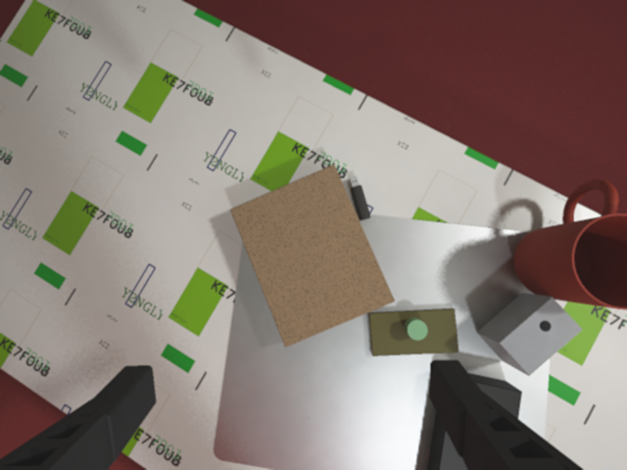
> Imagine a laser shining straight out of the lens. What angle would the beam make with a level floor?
About 83 deg.
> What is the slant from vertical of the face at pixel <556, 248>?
About 0 deg.
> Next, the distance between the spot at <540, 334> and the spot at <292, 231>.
About 0.26 meters.
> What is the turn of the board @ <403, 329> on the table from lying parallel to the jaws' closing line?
About 2 deg.
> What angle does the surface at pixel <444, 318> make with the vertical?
About 90 deg.
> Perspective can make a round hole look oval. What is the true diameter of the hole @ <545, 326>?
About 0.01 meters.
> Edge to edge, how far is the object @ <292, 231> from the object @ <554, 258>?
About 0.14 meters.
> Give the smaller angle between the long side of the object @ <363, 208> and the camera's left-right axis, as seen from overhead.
About 74 deg.
